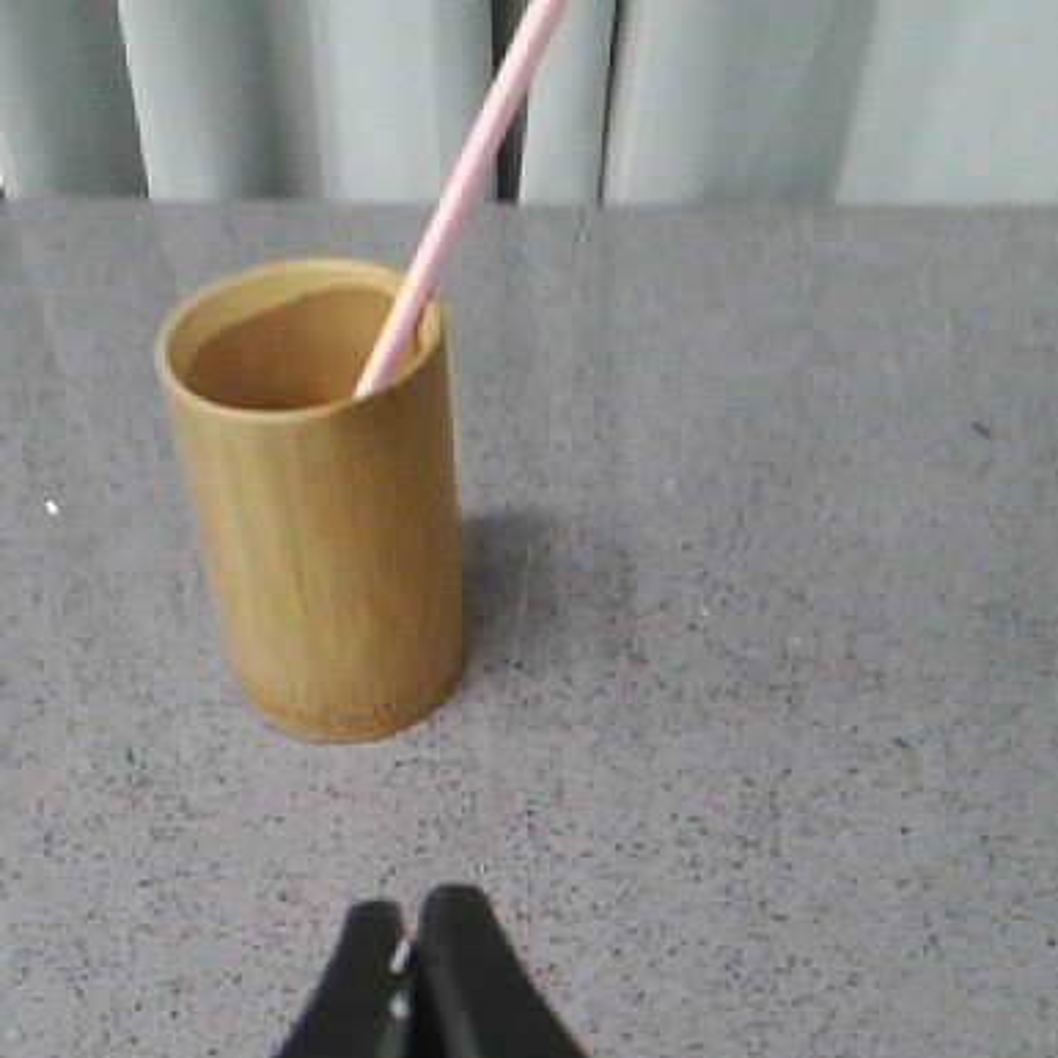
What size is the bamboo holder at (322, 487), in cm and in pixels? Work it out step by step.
Real size ≈ 14.5 cm
Edge pixels: (294, 262), (330, 739)
Size in pixels = √((330 − 294)² + (739 − 262)²) = 478 px
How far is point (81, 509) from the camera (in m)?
0.531
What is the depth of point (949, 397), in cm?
54.4
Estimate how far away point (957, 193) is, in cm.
67.4
